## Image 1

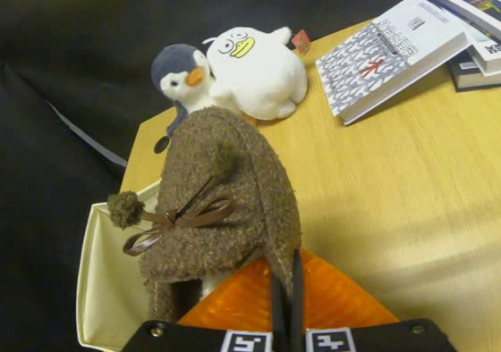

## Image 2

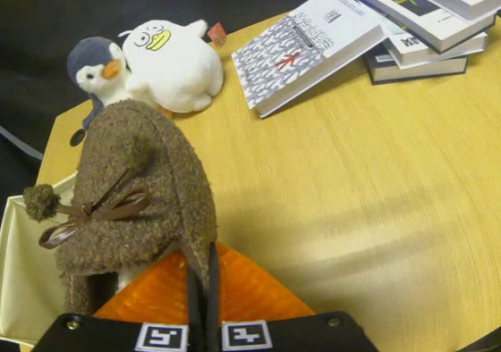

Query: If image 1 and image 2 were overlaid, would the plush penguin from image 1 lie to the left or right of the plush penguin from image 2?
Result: right
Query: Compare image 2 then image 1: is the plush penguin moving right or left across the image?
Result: right
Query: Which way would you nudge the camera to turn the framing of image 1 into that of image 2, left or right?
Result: right
